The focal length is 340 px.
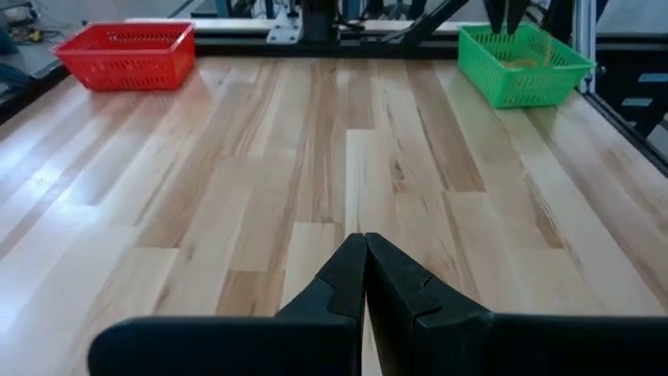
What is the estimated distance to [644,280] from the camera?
0.247m

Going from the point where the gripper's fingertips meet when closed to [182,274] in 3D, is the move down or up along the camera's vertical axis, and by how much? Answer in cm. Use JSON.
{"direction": "down", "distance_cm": 4.3}

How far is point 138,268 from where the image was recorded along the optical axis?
0.254 meters

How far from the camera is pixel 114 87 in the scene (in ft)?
1.464

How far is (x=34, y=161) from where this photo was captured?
1.137 ft

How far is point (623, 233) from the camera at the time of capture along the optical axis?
0.279m

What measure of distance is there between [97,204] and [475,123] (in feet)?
1.323

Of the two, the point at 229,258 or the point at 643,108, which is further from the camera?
the point at 643,108

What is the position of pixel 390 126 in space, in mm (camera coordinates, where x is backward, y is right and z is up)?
(-394, 64, 74)

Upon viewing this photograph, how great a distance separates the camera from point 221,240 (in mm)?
273

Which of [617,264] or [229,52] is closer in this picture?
[617,264]

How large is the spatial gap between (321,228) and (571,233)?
208 mm

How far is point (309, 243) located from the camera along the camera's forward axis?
272 mm

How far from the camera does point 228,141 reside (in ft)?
1.223

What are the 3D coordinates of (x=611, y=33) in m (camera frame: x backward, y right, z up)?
(-0.556, 0.457, 0.261)

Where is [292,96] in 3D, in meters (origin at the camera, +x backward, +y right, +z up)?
(-0.446, -0.057, 0.124)

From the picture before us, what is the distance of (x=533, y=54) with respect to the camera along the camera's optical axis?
1.579 ft

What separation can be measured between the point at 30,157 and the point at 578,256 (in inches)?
20.74

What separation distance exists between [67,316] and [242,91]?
324 mm

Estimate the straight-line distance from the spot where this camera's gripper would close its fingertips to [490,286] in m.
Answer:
0.175

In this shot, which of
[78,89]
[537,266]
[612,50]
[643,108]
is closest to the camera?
[537,266]

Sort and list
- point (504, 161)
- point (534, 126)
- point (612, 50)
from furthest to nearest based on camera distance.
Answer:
point (612, 50)
point (534, 126)
point (504, 161)

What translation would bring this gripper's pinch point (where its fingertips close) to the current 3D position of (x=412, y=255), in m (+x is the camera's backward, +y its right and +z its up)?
(-0.154, 0.050, -0.031)

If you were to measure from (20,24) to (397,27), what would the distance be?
13.394 feet

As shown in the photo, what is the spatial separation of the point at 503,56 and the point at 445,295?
0.551 metres

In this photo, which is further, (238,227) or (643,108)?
(643,108)

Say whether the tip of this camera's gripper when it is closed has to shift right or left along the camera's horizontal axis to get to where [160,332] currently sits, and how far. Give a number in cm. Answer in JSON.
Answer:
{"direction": "left", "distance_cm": 2.8}
